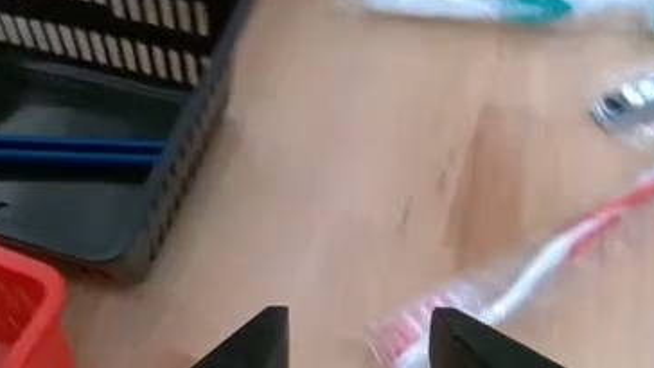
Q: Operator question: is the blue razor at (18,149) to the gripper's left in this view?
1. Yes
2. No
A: 1
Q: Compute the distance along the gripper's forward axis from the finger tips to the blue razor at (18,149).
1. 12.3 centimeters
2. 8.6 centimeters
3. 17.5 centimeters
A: 1
